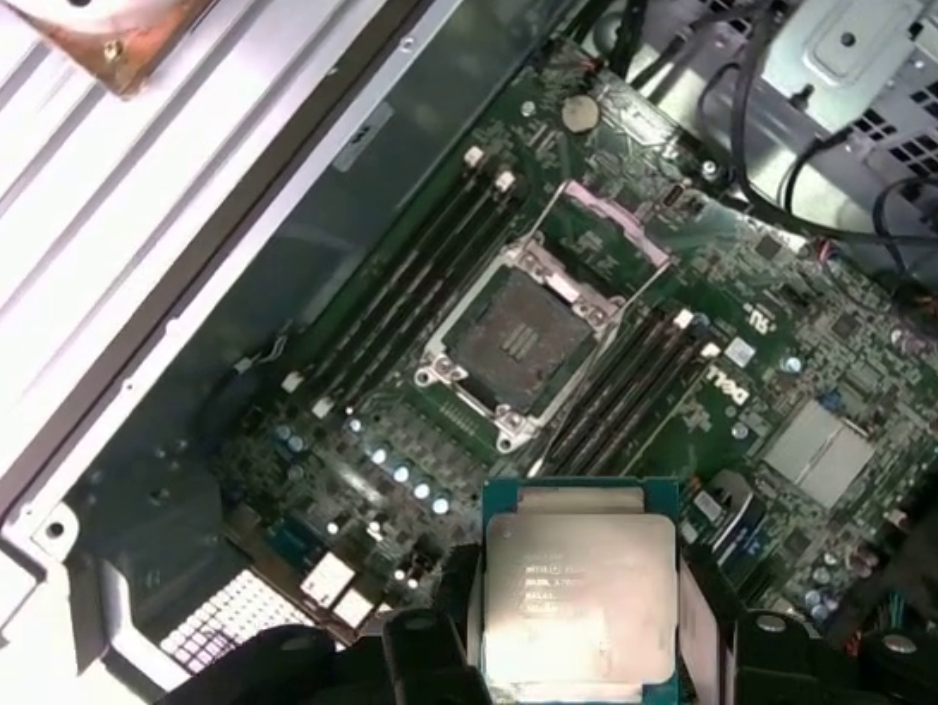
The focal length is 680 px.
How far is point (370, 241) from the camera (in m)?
0.353
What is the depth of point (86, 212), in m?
0.382
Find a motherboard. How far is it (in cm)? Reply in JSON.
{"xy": [566, 313], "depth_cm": 35.9}
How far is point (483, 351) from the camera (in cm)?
35.9
